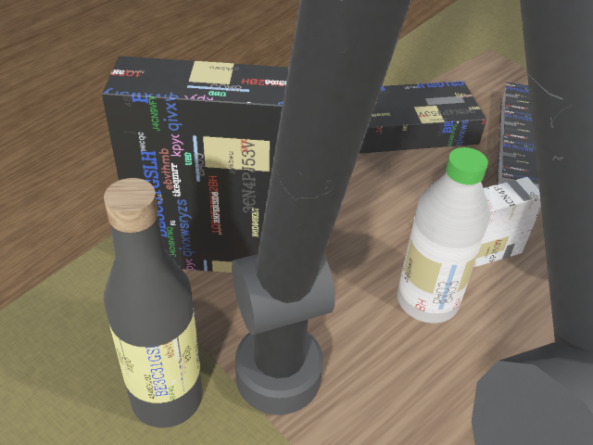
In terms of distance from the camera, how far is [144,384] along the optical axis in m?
0.500

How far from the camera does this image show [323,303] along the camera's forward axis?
0.479 metres

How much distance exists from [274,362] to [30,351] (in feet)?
0.742

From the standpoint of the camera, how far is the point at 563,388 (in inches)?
4.57

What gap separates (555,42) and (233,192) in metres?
0.476

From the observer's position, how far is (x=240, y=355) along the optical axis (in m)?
0.556

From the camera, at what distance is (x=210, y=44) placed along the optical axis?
235.0 centimetres

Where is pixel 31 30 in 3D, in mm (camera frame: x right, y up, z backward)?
(-930, 676, -2369)

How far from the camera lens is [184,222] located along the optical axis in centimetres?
61.6

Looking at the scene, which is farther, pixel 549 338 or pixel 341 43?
pixel 549 338

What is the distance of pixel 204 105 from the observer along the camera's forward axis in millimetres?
521

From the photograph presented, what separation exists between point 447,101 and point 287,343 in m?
0.432

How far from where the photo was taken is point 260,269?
450 millimetres

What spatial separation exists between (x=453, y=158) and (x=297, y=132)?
24.7cm

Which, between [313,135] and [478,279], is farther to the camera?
[478,279]

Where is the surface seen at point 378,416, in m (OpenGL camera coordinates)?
(0.068, -0.162, -0.561)

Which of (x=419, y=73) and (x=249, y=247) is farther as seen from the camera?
(x=419, y=73)

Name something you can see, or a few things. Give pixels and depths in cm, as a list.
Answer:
- box (198, 149): 55.3 cm
